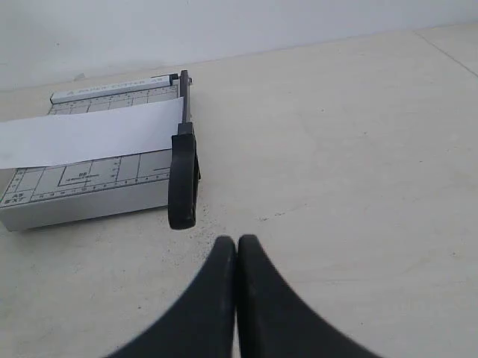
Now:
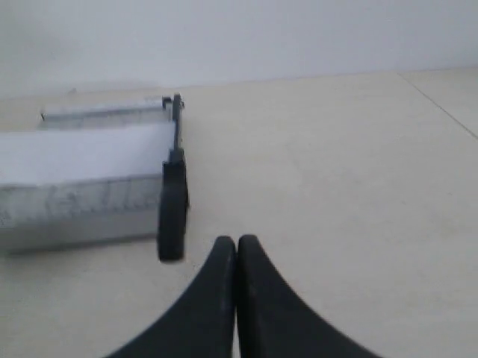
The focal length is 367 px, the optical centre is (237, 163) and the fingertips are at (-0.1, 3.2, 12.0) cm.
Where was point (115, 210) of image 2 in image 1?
[126, 184]
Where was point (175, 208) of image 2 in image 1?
[185, 178]
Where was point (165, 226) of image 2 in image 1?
[175, 195]
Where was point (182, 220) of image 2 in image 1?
[192, 189]
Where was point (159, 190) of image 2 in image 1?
[169, 163]
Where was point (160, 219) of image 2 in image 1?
[170, 189]
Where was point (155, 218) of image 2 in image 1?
[167, 189]
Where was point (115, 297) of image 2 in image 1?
[128, 266]
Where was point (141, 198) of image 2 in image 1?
[152, 172]
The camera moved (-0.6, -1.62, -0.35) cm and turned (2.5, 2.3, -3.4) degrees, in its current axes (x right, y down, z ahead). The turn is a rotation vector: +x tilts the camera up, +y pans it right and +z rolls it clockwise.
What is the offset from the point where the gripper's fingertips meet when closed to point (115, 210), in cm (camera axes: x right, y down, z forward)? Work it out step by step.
In image 1: (126, 184)
Lens distortion: small
Without the rotation = (126, 184) rotated by (-2.5, -2.3, 3.4) degrees = (108, 193)
Disparity in y = 193 - 210 = -17 px
Pixels from centre = 193 - 163 = 30 px
Depth = (focal length × move down - pixels from centre × move ahead) / disparity = (367 × (-1.62) - 30 × (-0.35)) / (-17) = (-594.54 - (-10.5)) / (-17) = -584.04 / (-17) = 34.4 cm
Right of the camera = (x - centre x) × depth / focal length = (115 - 237) × 34.4 / 367 = -11.4 cm
Down from the camera = (y - centre y) × depth / focal length = (210 - 163) × 34.4 / 367 = 4.4 cm
From the fingertips = (right, down, depth) - fingertips = (-11.4, 4.4, 34.4) - (-0.1, 3.2, 12.0) = (-11.3, 1.2, 22.4) cm
Between the fingers? no
